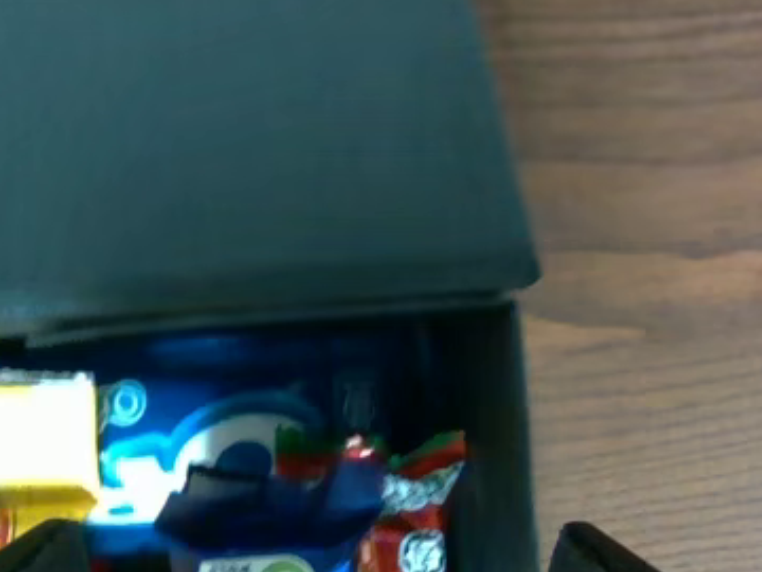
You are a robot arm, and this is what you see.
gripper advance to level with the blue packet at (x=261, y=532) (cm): 2.3
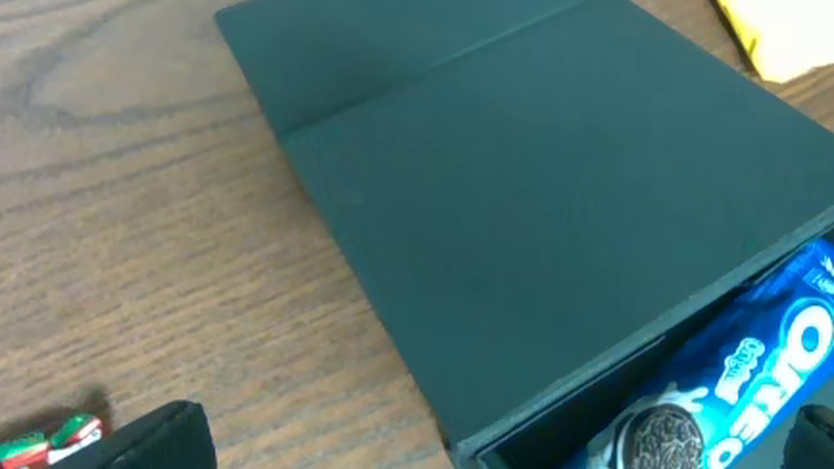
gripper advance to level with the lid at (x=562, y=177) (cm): 17.3
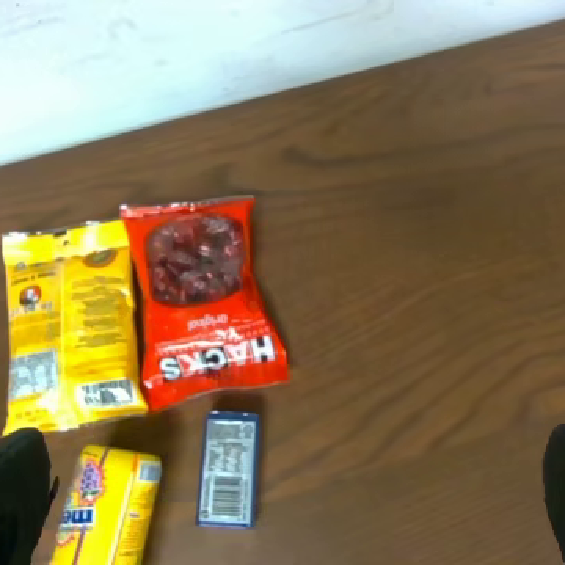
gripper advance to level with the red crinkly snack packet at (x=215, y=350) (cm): 25.8
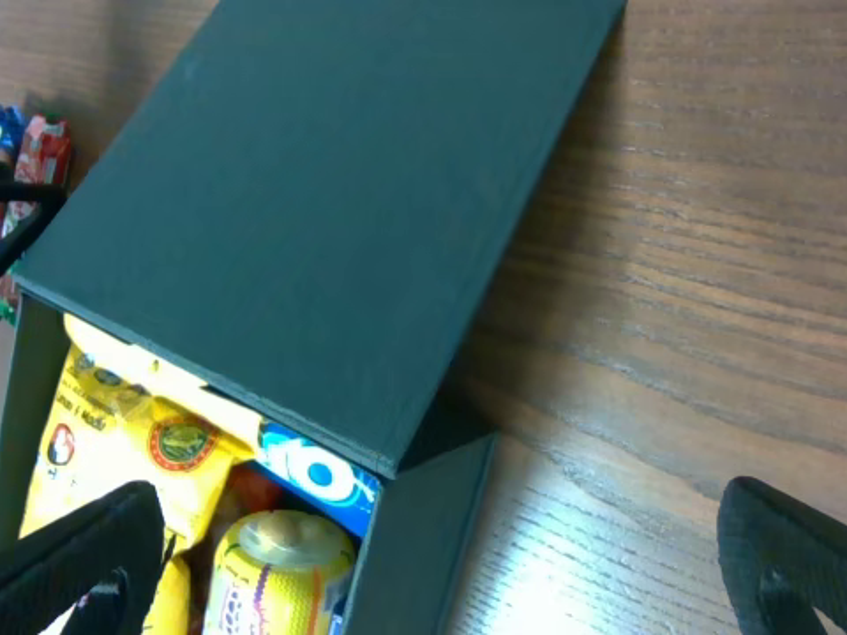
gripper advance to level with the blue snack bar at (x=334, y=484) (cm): 9.7
